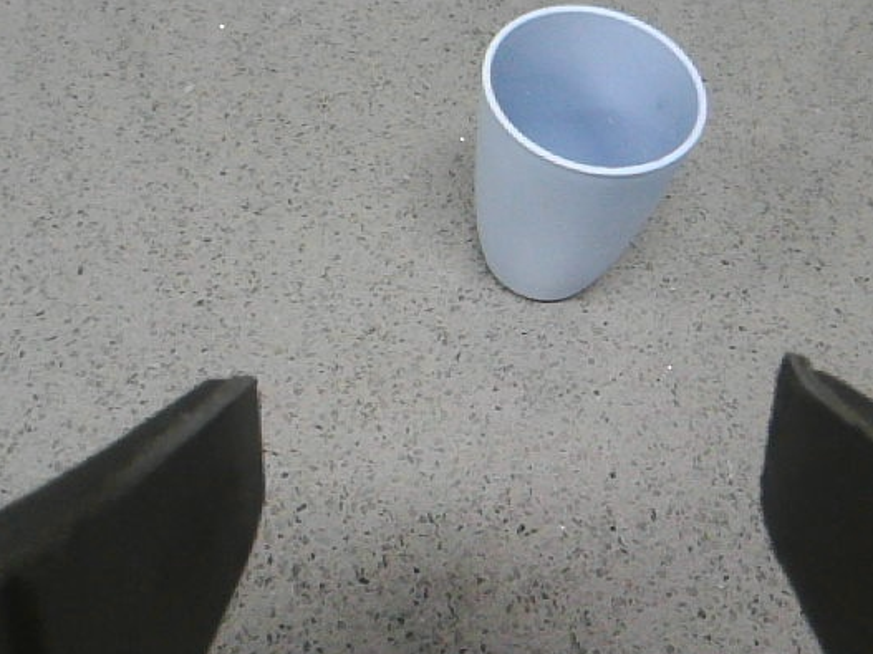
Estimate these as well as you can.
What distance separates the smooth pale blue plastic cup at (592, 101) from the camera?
32.7 centimetres
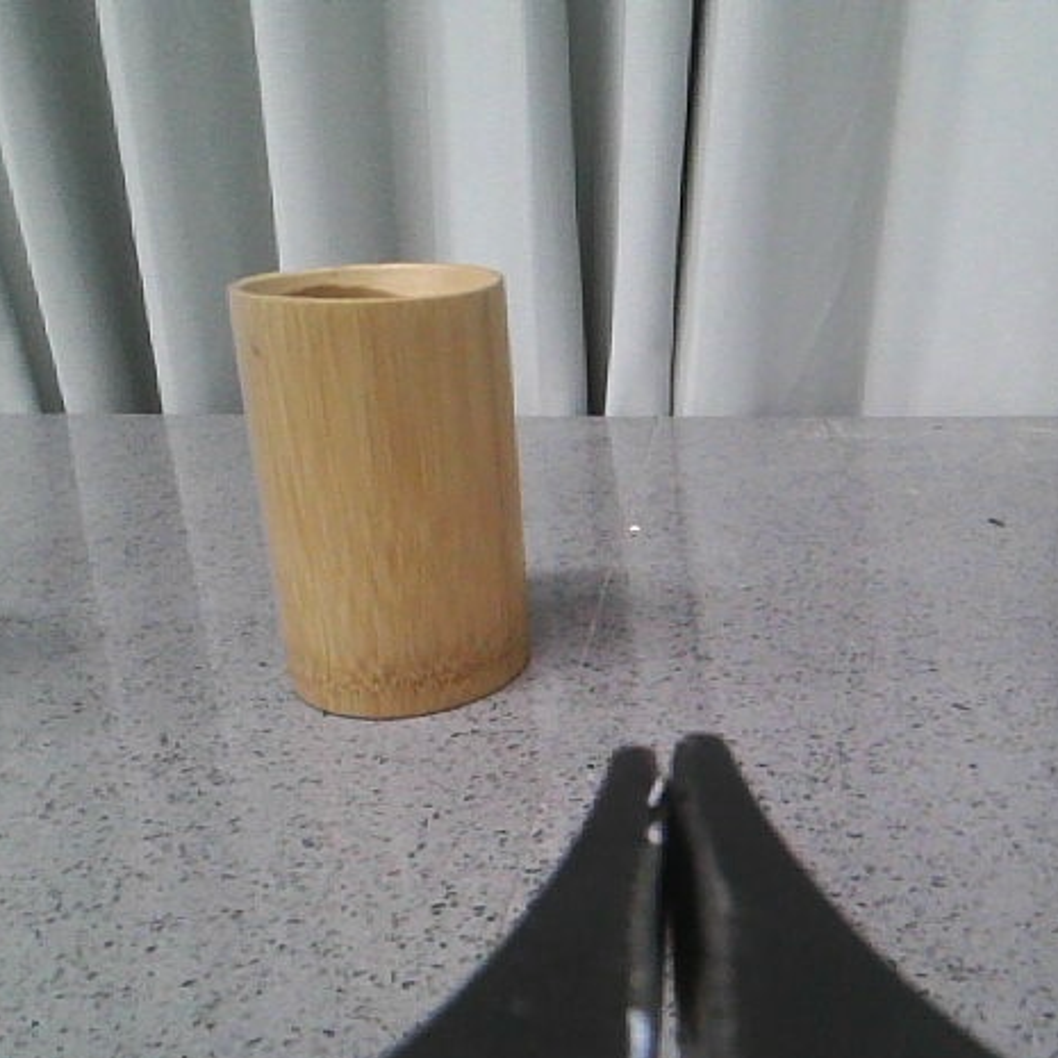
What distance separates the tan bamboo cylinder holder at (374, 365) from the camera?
30.4 centimetres
